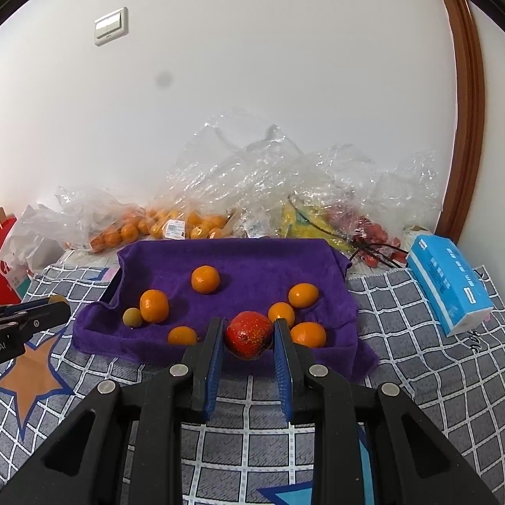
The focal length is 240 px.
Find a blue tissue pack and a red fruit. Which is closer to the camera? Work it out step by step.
Blue tissue pack: at (450, 282), depth ≈ 23.3 cm
Red fruit: at (248, 338), depth ≈ 10.7 cm
Comparison: 10.7 < 23.3
Closer to the camera: red fruit
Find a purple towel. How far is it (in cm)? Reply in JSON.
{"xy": [255, 264], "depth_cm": 38.1}
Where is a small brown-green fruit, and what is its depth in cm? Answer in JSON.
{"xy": [132, 316], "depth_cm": 28.2}
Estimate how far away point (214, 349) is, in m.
0.093
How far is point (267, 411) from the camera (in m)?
0.197
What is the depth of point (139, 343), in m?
0.236
